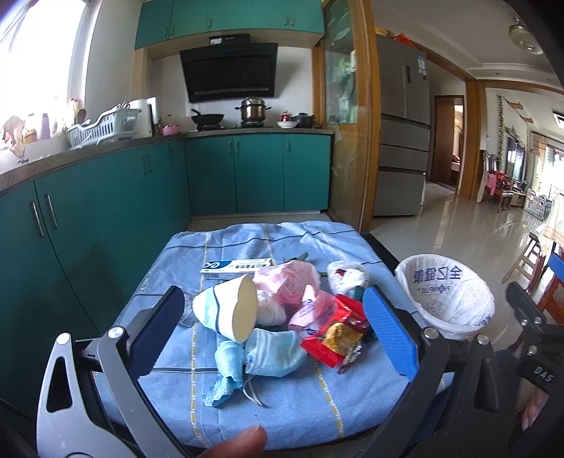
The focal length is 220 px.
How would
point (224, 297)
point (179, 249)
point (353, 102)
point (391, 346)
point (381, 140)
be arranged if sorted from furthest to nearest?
1. point (381, 140)
2. point (353, 102)
3. point (179, 249)
4. point (224, 297)
5. point (391, 346)

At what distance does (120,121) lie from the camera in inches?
29.97

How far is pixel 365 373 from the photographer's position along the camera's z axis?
0.21 meters

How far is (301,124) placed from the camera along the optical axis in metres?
1.81

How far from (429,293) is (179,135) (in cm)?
180.8

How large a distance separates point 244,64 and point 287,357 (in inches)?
85.40

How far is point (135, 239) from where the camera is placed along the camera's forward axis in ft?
2.82

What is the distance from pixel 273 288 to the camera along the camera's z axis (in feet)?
0.94

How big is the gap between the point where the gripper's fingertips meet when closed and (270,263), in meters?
0.28

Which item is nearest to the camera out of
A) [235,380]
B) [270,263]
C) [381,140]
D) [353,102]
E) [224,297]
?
[235,380]

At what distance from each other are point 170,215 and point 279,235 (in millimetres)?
1038

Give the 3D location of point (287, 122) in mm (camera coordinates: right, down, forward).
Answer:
(116, -881, 1690)

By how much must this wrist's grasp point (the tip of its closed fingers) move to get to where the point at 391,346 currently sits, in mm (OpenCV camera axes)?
(52, 18, -56)

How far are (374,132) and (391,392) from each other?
140.0 centimetres

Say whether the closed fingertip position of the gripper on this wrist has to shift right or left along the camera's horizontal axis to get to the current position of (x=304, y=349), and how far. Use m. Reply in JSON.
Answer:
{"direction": "right", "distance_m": 0.038}

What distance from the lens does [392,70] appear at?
1.34 metres

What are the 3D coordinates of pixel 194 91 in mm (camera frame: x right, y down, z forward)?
(-803, -1364, 1785)

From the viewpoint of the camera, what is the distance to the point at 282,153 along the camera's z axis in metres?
1.76

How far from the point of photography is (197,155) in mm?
1682

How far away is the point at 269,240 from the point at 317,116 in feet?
6.39

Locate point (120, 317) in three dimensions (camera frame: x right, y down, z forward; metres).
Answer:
(-0.273, 0.163, 0.291)

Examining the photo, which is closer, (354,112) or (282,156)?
(354,112)

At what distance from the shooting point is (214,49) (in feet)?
4.59

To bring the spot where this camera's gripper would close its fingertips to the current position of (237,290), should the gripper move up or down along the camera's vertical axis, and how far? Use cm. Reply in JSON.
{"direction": "down", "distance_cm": 4.4}

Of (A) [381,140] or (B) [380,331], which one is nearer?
(B) [380,331]

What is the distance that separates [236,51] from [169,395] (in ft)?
7.16

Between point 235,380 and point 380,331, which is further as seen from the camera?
point 235,380
